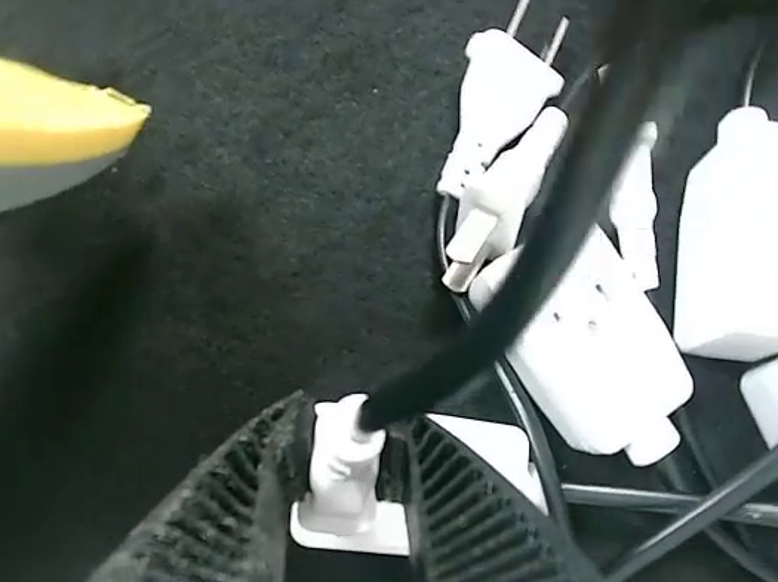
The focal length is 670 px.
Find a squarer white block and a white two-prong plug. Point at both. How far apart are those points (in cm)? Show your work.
Squarer white block: pixel (750, 236), depth ~ 13.9 cm
White two-prong plug: pixel (344, 482), depth ~ 12.2 cm
Offset in the image plane ~ 9.5 cm
Depth offset = 13.9 - 12.2 = 1.7 cm
Straight-line distance = sqrt(offset in the image plane**2 + depth offset**2) = sqrt(9.5**2 + 1.7**2) = 9.7 cm
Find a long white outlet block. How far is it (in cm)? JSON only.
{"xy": [597, 347], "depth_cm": 14.1}
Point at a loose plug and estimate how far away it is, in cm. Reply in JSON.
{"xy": [506, 77], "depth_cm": 15.9}
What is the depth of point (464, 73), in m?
0.166
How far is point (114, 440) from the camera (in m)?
0.151
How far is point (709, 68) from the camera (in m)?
0.169
